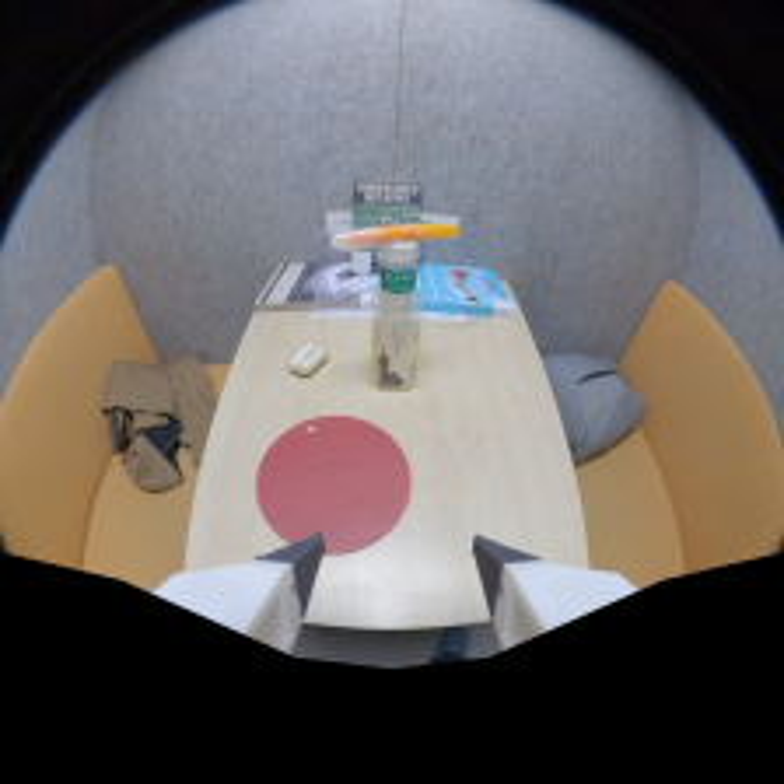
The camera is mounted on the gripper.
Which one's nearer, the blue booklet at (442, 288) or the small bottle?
The small bottle
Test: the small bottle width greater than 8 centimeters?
No
